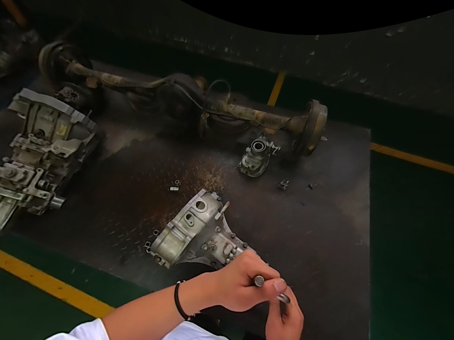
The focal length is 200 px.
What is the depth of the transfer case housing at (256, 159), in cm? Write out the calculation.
Opposite edges: (268, 138), (243, 173)
Actual size ≈ 21.0 cm
Size in pixels = √((268 - 243)² + (173 - 138)²) = 43 px
Distance from the camera = focal length · actual size / size in pixels = 200 · 21.0 / 43 = 97.7 cm
